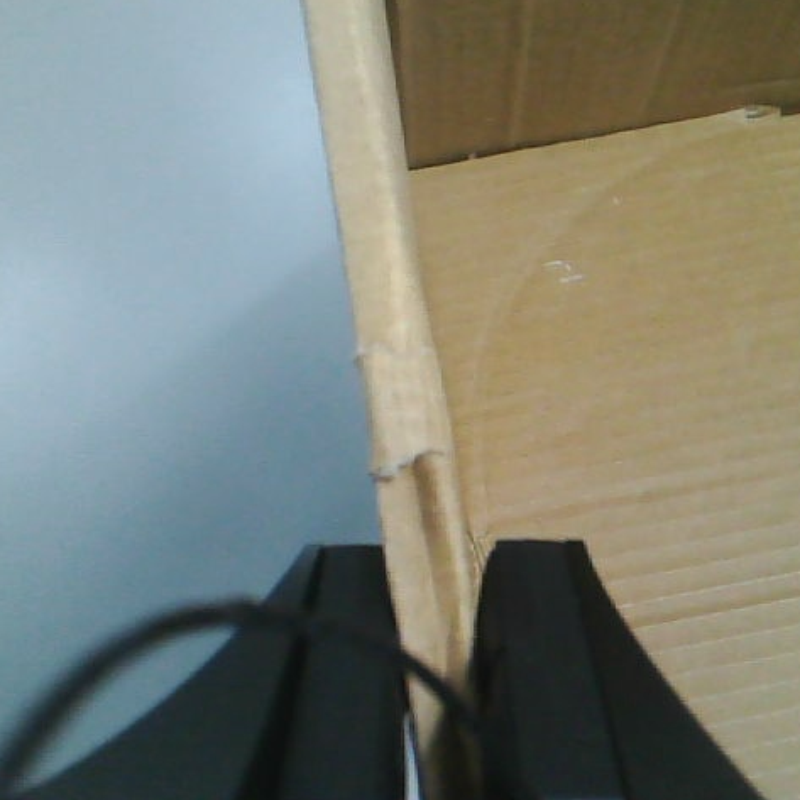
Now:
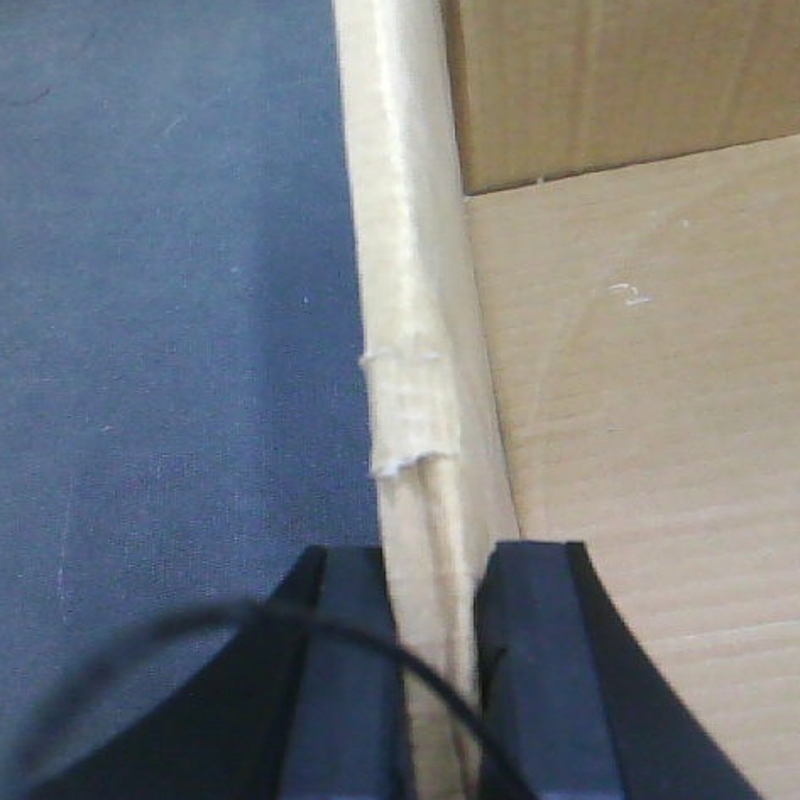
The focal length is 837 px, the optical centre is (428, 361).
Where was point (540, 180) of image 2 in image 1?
[472, 156]
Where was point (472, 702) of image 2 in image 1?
moved
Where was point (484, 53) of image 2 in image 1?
[425, 23]
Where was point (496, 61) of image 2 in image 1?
[437, 32]
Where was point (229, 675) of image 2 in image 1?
on the gripper
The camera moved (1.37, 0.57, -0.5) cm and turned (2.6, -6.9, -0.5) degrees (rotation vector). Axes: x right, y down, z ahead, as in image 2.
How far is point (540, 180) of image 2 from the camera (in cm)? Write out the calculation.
Same point in image 1: (472, 156)
Lens distortion: small
Without the rotation = (472, 156) rotated by (-2.6, 6.9, 0.5) degrees = (575, 194)
Disparity in x = 575 - 540 = 35 px
Pixels from centre = 575 - 428 = 147 px
Depth = (focal length * move right - pixels from centre * move ahead) / disparity = (837 * 1.37 - 147 * (-0.5)) / 35 = (1146.69 - (-73.5)) / 35 = 1220.19 / 35 = 34.9 cm
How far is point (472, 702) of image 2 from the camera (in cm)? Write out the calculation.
Same point in image 1: it moved, so can't triangulate
Estimated depth ~ 9.2 cm
